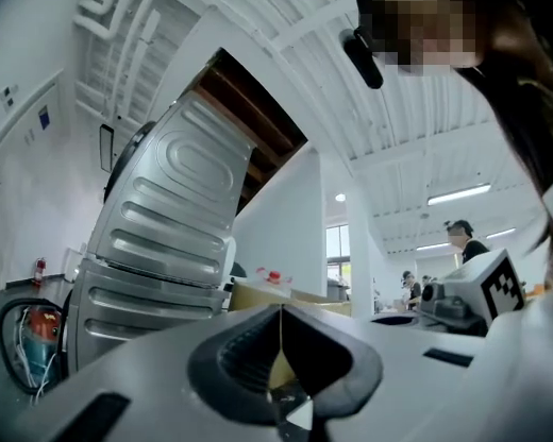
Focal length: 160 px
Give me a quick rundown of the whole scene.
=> It's a wide-angle view from a gripper over a pale surface in a bright, white-walled indoor space. Two ribbed silver metal units are stacked on the left, and a white device with a black-and-white marker is on the right. Someone leans in close at the top right, and a couple of people in dark caps are in the background.
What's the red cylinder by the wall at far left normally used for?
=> It looks like a fire extinguisher, which is used to put out small fires.
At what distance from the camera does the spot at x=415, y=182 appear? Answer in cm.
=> 218
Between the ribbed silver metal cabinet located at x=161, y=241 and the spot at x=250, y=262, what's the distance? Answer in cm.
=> 128
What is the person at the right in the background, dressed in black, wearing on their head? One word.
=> Cap
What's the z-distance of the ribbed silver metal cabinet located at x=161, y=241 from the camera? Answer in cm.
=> 46
